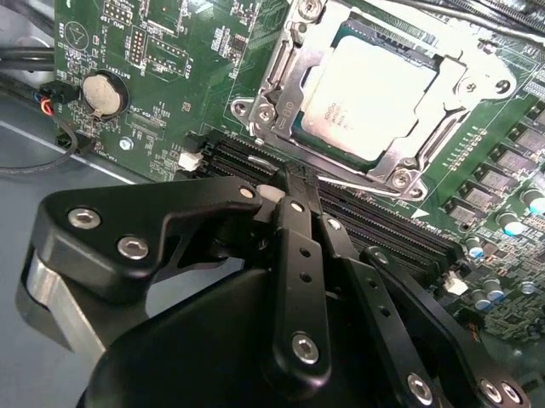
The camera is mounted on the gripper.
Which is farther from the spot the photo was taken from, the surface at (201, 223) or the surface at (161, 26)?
surface at (161, 26)

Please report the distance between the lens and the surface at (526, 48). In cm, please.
12.4

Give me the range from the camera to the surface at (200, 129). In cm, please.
17.0

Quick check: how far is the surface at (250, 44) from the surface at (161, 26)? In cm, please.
4.1

